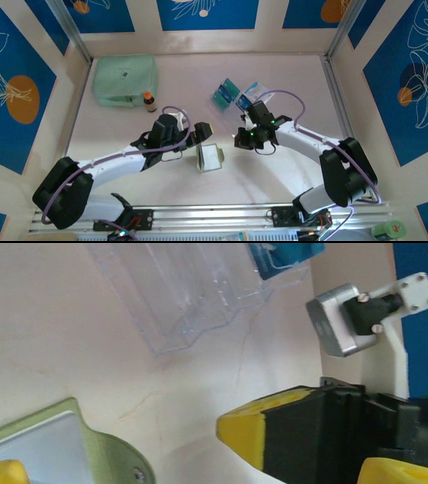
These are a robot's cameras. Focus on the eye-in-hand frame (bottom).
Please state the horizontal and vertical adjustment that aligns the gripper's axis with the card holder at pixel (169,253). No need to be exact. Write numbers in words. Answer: Left by two centimetres and up by three centimetres
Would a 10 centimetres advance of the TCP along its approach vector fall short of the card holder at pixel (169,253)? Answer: Yep
